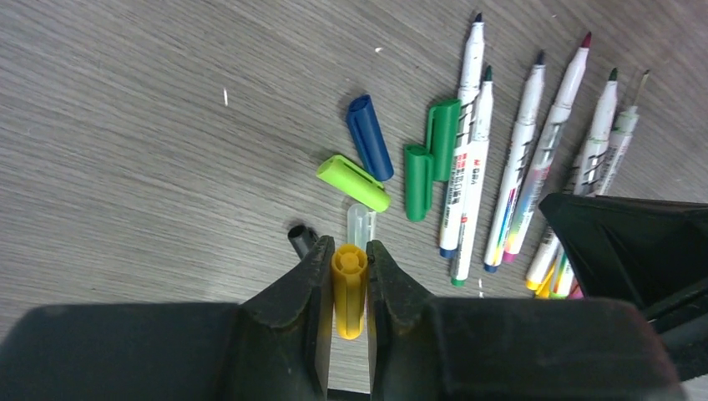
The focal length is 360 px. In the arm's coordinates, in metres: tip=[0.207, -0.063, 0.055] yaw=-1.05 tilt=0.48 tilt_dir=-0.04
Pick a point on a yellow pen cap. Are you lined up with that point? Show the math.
Yellow pen cap: pixel (350, 262)
Spot straight below the gripper: (326, 199)
Error right in the picture ≈ -0.006 m (measured in the arm's xy plane; from this camera angle, the point appears right of the landing spot)
Error up in the picture ≈ 0.012 m (measured in the arm's xy plane; from this camera angle, the point appears below the landing spot)
Picture right, in the arm's axes = (cos(yaw), sin(yaw)) = (cos(-1.05), sin(-1.05)) = (0.498, -0.867)
Picture up, in the arm's axes = (-sin(yaw), cos(yaw)) = (0.867, 0.498)
Move = error right × picture right + error up × picture up = -0.006 × (0.498, -0.867) + 0.012 × (0.867, 0.498) = (0.007, 0.011) m
New position = tip + move = (0.207, -0.063) + (0.007, 0.011) = (0.214, -0.052) m
Length of the move = √(0.007² + 0.011²) = 0.013 m
Lined up (within 0.02 m)? 0.013 < 0.02, so yes
